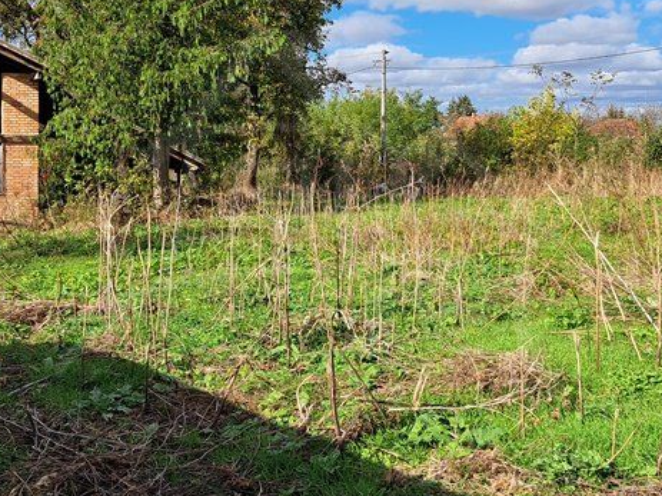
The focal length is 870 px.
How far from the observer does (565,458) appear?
518 cm

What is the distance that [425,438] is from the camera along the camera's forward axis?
18.5ft

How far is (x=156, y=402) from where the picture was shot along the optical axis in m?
6.63

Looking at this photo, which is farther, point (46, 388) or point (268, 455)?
point (46, 388)

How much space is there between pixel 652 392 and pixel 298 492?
2910 millimetres

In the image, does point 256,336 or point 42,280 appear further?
point 42,280

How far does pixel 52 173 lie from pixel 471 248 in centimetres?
1069

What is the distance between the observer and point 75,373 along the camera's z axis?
731 cm

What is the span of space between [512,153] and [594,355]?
24.8 m

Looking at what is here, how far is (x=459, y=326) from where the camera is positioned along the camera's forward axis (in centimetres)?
837

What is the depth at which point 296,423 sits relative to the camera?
19.9ft

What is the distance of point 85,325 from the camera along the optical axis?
896cm

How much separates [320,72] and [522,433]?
22809mm

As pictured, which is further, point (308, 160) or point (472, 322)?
point (308, 160)

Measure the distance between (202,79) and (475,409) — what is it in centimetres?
1229

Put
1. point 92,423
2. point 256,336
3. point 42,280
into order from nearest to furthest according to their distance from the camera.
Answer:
point 92,423 < point 256,336 < point 42,280

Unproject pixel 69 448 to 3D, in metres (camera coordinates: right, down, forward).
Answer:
(-1.70, 1.30, 5.70)

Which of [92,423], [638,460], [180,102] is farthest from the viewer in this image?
[180,102]

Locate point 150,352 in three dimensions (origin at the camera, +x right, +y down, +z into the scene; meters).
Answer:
(-1.56, 0.90, 7.54)

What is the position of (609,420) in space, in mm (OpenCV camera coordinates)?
(1851, 1142, 5841)

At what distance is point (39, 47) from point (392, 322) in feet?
44.6

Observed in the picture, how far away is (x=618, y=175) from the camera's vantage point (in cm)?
1720

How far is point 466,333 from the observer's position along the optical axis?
8.16 meters
